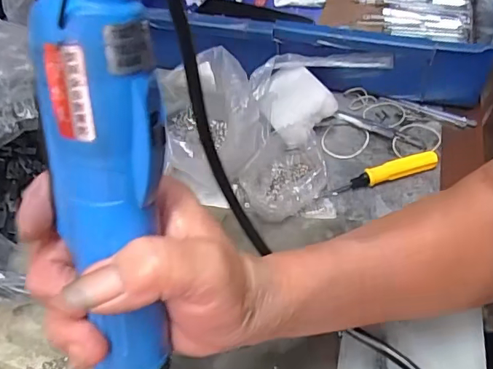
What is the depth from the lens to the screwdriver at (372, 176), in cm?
43.9
